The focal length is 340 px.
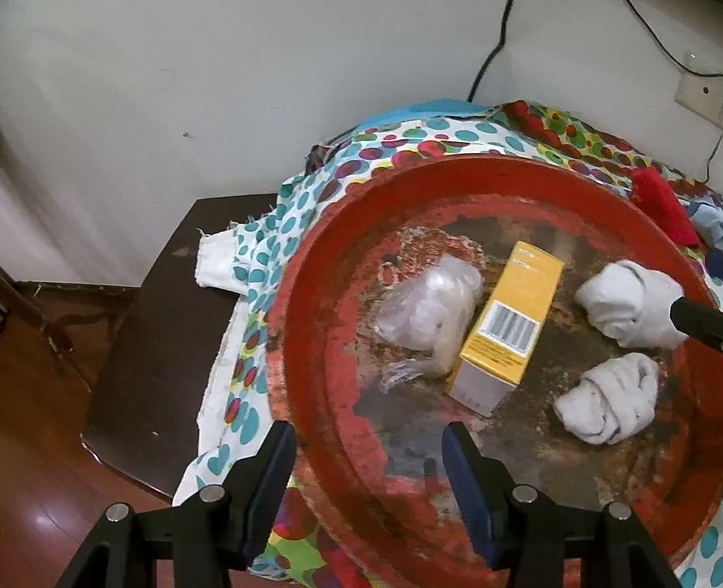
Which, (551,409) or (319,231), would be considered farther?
(319,231)

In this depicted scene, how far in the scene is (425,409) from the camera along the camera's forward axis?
178mm

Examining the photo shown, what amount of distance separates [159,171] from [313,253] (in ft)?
1.828

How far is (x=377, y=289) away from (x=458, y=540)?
164 mm

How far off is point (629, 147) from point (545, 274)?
36.7 cm

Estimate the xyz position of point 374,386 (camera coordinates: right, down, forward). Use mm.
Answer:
(7, 53, 189)

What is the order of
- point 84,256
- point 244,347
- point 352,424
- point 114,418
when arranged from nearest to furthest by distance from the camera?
point 352,424 < point 244,347 < point 114,418 < point 84,256

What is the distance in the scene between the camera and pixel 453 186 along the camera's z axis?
0.272 m

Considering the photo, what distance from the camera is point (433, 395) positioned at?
18.2 cm

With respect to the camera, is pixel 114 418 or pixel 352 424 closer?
pixel 352 424

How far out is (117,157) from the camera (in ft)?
1.748

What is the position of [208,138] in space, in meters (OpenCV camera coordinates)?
(-0.255, -0.270, 0.488)

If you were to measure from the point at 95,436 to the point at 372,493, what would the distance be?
42.1 centimetres

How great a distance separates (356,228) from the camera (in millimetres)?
245

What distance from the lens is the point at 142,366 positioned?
38.5cm

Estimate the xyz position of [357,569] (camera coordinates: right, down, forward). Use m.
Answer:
(-0.003, 0.136, 0.127)

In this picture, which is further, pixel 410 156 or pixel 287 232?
pixel 287 232

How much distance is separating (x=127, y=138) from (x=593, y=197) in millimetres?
737

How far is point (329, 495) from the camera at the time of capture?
0.124 metres

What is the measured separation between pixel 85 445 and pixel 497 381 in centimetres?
51.5

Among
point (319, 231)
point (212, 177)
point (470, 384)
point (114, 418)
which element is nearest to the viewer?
point (470, 384)

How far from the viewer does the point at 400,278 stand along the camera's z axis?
0.234m

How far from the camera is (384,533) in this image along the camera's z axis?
0.447 feet
